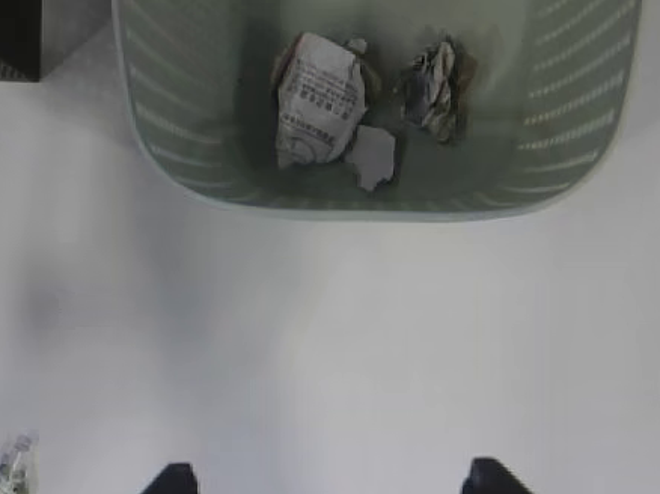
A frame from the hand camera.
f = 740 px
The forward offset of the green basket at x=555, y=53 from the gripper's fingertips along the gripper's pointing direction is 7.8 inches.
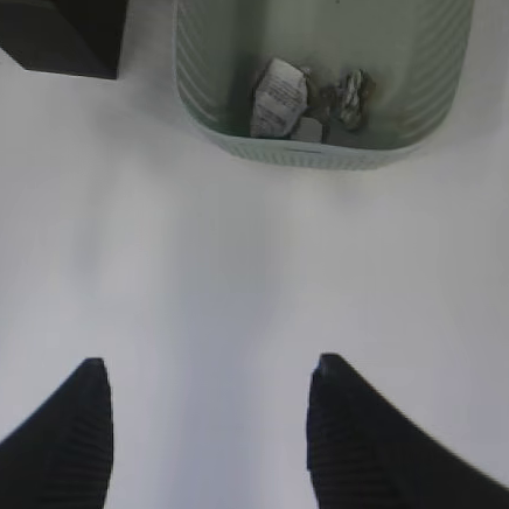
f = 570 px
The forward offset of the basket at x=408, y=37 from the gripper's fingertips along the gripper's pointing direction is 12.1 inches.
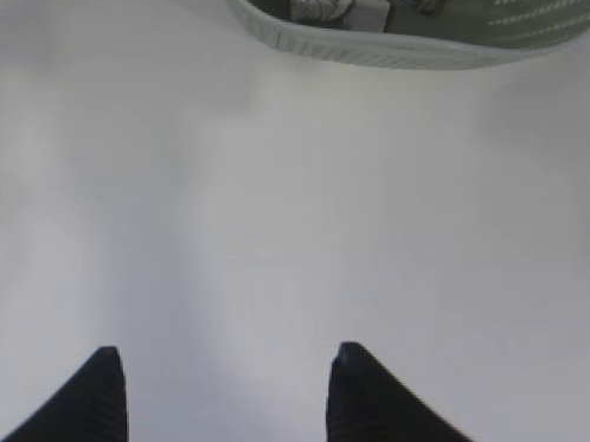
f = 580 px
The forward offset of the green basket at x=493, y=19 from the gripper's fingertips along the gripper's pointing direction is 7.9 inches.
